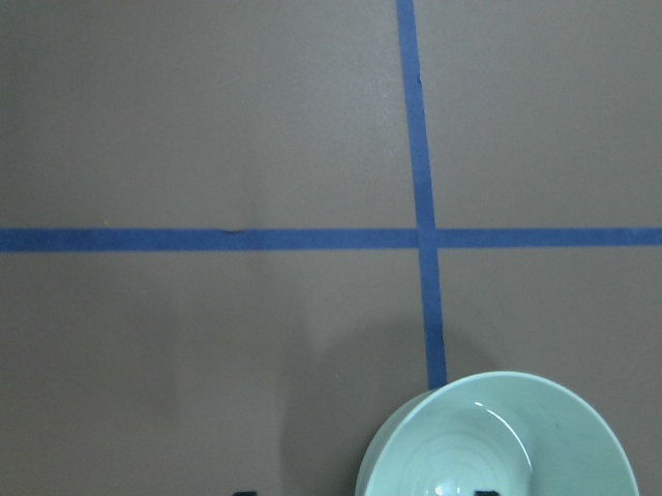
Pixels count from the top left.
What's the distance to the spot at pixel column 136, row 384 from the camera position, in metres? Looks like 0.202 metres.
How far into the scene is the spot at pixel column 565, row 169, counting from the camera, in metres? The depth is 0.260 metres.
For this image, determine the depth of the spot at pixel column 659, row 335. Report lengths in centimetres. About 25.8 centimetres from the camera.
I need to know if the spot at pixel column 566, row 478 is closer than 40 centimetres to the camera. yes
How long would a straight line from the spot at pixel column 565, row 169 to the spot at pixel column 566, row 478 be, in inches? They're about 6.1 inches apart.
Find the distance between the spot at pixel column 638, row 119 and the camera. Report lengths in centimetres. The spot at pixel column 638, row 119 sits about 27.6 centimetres away.
